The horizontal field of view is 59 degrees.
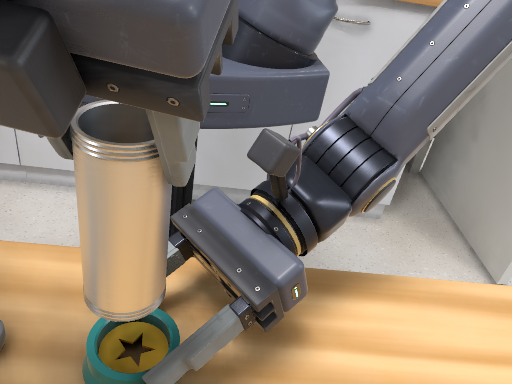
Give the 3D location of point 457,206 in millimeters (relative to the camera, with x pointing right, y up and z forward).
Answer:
(881, -63, 1976)

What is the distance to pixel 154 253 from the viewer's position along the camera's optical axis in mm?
258

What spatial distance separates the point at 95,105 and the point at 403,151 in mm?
243

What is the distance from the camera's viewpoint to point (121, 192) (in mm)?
223

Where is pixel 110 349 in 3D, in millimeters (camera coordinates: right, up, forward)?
(-107, -116, 334)

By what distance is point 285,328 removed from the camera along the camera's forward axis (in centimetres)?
39.3

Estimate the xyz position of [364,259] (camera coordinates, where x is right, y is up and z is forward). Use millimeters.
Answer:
(407, -253, 1697)

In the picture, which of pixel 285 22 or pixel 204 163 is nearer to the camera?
pixel 285 22

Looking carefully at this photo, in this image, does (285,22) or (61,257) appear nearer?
(61,257)

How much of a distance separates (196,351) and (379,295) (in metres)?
0.21

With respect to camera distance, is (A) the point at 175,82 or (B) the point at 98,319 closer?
(A) the point at 175,82

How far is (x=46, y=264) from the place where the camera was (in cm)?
41.0

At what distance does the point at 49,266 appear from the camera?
16.09 inches

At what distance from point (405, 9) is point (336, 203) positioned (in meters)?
1.26

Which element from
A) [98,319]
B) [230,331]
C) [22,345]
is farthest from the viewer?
[98,319]

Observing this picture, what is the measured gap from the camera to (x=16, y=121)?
0.14 metres

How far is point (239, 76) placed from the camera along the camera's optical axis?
577 millimetres

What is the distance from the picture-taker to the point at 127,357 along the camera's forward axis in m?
0.33

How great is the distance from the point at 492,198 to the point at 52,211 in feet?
5.45

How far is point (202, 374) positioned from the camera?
1.131ft

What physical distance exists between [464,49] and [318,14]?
30.1 centimetres

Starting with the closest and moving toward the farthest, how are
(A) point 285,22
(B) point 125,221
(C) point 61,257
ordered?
1. (B) point 125,221
2. (C) point 61,257
3. (A) point 285,22

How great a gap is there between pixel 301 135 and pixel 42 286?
262mm
